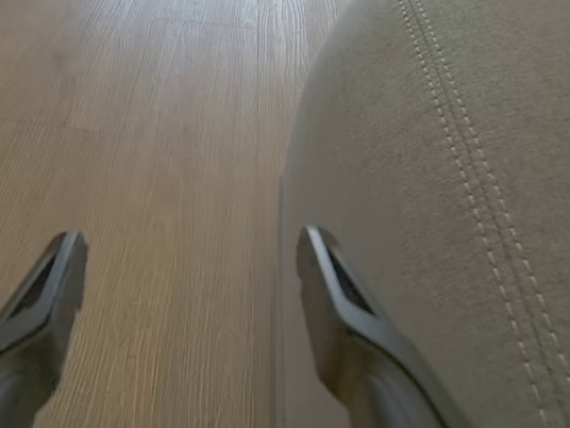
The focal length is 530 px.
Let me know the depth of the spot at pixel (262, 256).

roughly 59.2 cm

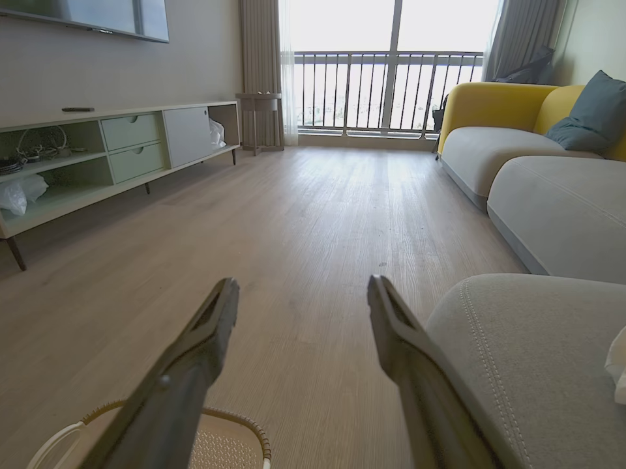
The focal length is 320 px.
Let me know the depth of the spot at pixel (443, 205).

roughly 179.6 cm

